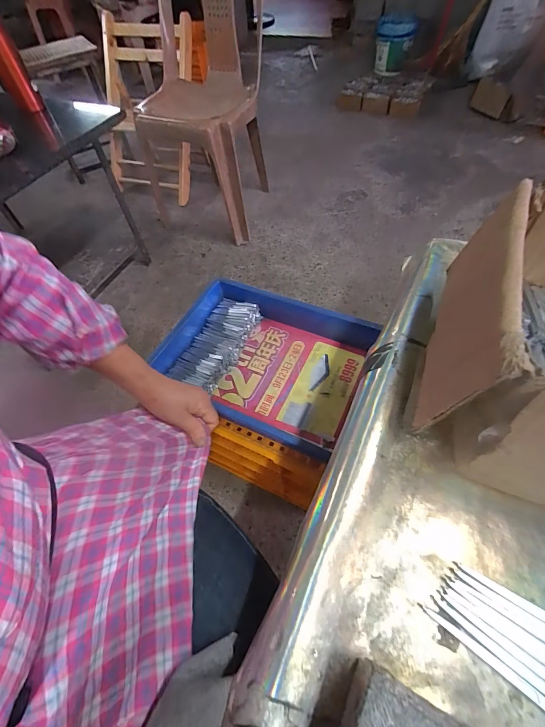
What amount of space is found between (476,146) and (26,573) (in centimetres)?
198.7

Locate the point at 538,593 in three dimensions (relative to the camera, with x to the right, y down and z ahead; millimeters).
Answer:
(190, 164, 243)

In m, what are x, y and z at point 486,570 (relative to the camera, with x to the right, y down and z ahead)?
(0.158, 0.154, 0.252)

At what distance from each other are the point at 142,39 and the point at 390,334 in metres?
1.673

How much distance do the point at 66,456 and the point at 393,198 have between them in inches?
59.10

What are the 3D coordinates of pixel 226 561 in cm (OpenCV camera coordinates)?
(-4.8, 20.7, 35.5)

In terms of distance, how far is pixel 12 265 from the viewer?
30.5 cm

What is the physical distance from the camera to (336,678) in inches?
8.80

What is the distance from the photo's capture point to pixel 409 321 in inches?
15.15

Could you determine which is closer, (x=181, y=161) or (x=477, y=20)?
(x=181, y=161)

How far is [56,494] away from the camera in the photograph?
11.52 inches

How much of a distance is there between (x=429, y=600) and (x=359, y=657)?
6.3cm

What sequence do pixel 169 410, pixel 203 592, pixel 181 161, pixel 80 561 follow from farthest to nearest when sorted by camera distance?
pixel 181 161 → pixel 169 410 → pixel 203 592 → pixel 80 561

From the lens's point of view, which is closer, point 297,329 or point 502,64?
point 297,329

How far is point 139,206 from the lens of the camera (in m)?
1.472

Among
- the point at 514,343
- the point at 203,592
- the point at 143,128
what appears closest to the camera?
the point at 514,343

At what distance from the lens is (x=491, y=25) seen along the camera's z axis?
1.736 meters

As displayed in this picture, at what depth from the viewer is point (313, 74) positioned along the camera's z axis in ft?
7.294

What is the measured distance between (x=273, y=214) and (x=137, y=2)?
144.1cm

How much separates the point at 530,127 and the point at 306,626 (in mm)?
2162

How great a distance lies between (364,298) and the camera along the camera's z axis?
1.125 metres

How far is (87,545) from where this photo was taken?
0.905 ft

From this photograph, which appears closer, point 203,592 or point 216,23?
point 203,592
